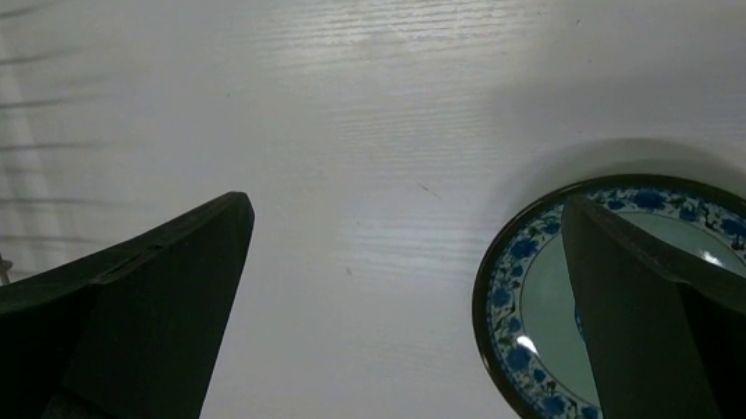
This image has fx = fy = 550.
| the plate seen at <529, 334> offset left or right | Right by 2 inches. |
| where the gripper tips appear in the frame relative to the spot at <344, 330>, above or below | Above. |
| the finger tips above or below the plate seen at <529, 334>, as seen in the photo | Above. |
